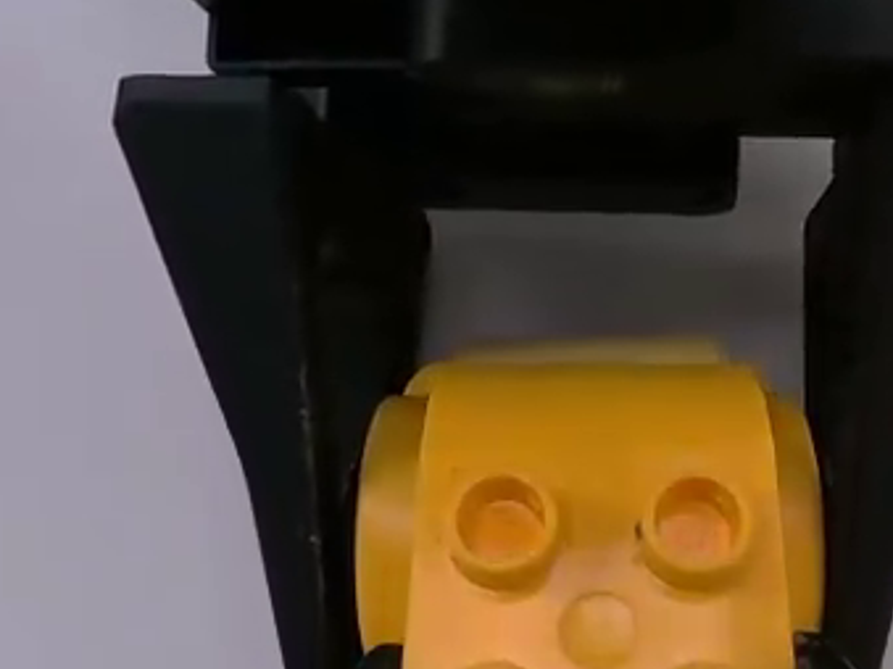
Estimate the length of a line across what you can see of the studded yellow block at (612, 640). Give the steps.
True size ≈ 3.9 cm
Edges: (364, 640), (794, 640)
Apparent size = 794 - 364 = 430 px
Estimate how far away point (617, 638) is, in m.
0.084
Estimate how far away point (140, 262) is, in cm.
17.7
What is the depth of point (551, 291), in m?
0.172
